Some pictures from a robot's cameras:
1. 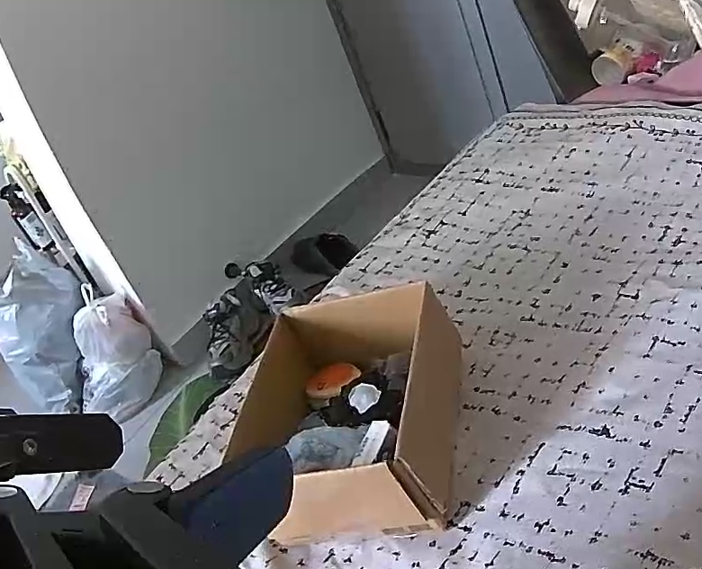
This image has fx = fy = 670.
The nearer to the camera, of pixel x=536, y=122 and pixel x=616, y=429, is pixel x=616, y=429.
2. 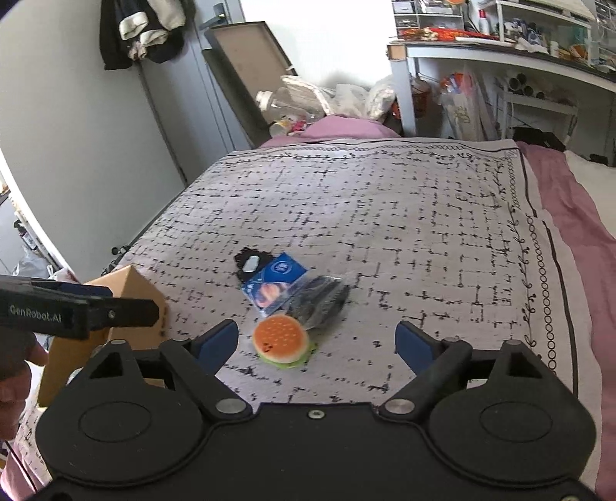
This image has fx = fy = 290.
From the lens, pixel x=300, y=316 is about 0.27 meters away.
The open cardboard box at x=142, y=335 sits 0.28 meters from the camera.
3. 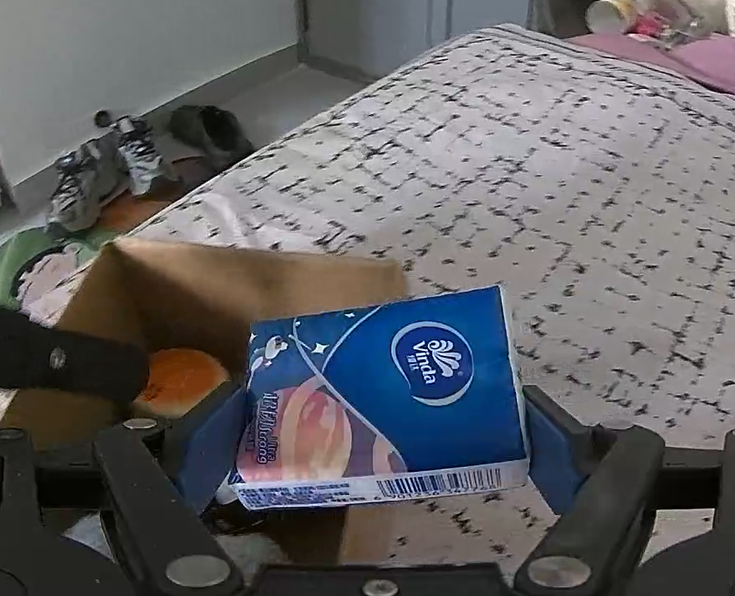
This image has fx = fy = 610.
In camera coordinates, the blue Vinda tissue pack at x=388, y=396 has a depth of 0.13 meters.
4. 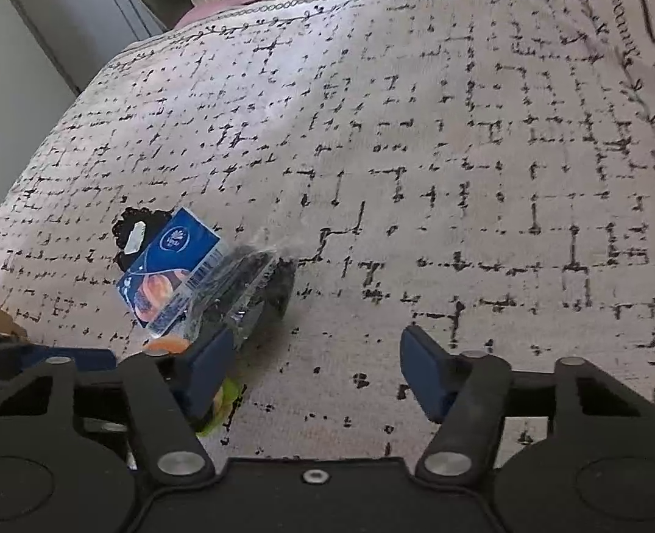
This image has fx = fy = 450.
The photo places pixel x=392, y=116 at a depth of 0.30 meters.
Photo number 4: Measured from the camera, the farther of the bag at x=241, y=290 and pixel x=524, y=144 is pixel x=524, y=144.
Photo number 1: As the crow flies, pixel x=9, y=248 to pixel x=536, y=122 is 2.26 meters.
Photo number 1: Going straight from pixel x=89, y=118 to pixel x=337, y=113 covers 0.78 meters.
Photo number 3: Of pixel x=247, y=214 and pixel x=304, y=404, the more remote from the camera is pixel x=247, y=214.
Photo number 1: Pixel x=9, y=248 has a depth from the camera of 2.46 meters.
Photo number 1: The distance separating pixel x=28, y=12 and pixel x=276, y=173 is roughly 0.83 meters.
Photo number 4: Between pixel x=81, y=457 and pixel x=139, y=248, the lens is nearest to pixel x=81, y=457.
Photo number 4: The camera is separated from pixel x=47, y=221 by 0.42 meters.
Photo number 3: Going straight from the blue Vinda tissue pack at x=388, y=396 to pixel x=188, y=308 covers 0.21 meters.
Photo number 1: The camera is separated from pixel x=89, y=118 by 1.46 meters.
